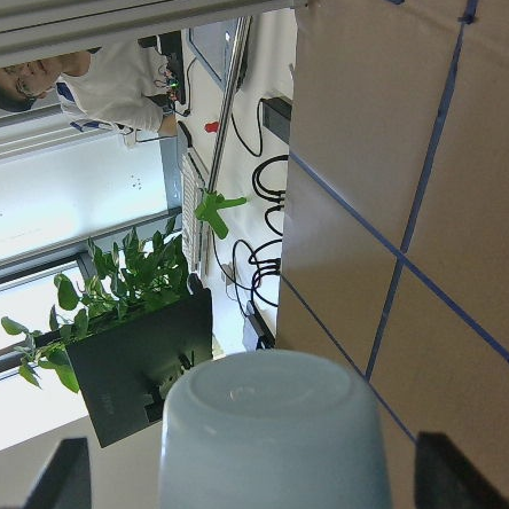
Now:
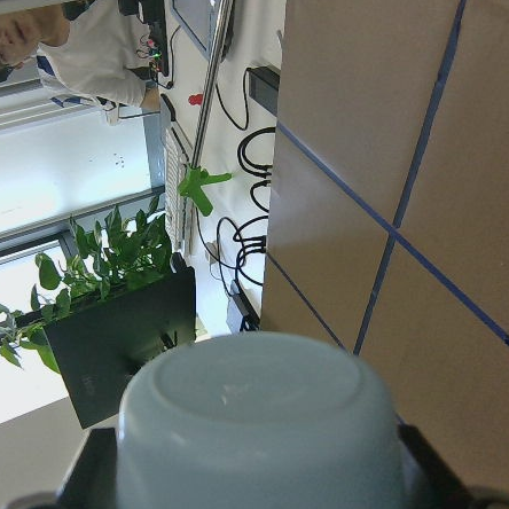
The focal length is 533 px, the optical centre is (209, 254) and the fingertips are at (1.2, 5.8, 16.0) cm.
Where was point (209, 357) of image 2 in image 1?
[233, 369]
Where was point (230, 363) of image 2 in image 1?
[250, 374]
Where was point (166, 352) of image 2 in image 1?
[195, 367]
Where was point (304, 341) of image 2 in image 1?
[310, 357]
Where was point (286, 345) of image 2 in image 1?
[295, 360]
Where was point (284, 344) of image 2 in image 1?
[294, 359]
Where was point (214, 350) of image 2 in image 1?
[237, 363]
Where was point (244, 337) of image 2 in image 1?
[260, 354]
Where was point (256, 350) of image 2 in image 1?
[270, 364]
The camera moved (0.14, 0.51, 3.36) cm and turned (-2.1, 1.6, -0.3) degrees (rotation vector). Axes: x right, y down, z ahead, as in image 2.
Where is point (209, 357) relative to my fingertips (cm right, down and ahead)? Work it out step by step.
Same point in image 1: (233, 369)
Lens distortion: small
Corrected for the turn = (233, 369) rotated by (2.1, -1.6, 0.3) degrees = (217, 349)
Disparity in x = 217 - 209 = 8 px, too small to triangulate
Depth by eye ~ 14.3 cm
Right of the camera = (x - centre x) * depth / focal length = (209 - 209) * 14.3 / 533 = 0.0 cm
Down from the camera = (y - centre y) * depth / focal length = (357 - 254) * 14.3 / 533 = 2.8 cm
Offset = (right, down, depth) - fingertips = (0.0, 2.8, 14.3) - (1.2, 5.8, 16.0) = (-1.2, -3.0, -1.7) cm
If I closed now, would that point be between the fingertips? no
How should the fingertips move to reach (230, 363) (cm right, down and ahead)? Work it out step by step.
Same point in image 1: (250, 374)
Lens distortion: small
Corrected for the turn = (250, 374) rotated by (2.1, -1.6, 0.3) degrees = (234, 354)
Disparity in y = 354 - 363 = -9 px, too small to triangulate
Depth by eye ~ 14.1 cm
Right of the camera = (x - centre x) * depth / focal length = (230 - 209) * 14.1 / 533 = 0.6 cm
Down from the camera = (y - centre y) * depth / focal length = (363 - 254) * 14.1 / 533 = 2.9 cm
Offset = (right, down, depth) - fingertips = (0.6, 2.9, 14.1) - (1.2, 5.8, 16.0) = (-0.6, -2.9, -1.9) cm
If I closed now, would that point be between the fingertips? no
